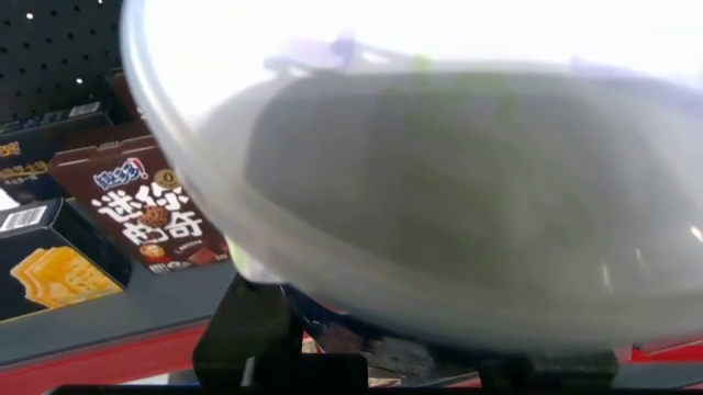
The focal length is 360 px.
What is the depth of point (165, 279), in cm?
35.3
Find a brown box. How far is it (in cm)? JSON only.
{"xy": [111, 169], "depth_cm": 25.8}
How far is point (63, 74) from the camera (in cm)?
40.9
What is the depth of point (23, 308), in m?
0.328
